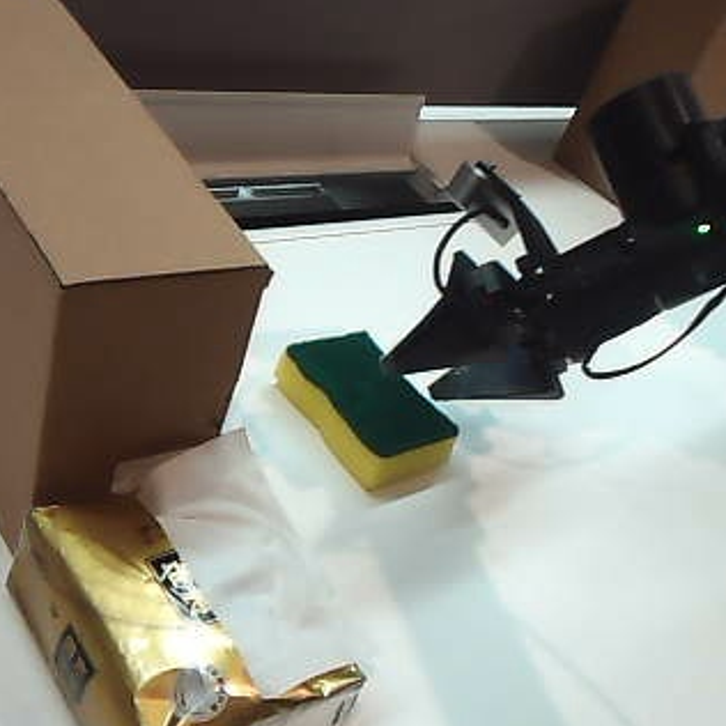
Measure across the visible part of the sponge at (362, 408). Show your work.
Actual span ~ 11.5 cm
Opposite edges: (300, 343), (427, 476)
Span in the image = sqrt((427 - 300)**2 + (476 - 343)**2) = 184 px
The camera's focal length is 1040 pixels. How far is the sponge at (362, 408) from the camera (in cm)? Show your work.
Depth = focal length * actual span / span in the image = 1040 * 11.5 / 184 = 65.0 cm
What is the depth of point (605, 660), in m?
0.596
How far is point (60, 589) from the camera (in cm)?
43.7
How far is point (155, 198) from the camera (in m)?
0.440
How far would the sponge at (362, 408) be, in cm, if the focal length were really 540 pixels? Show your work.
Depth = focal length * actual span / span in the image = 540 * 11.5 / 184 = 33.8 cm
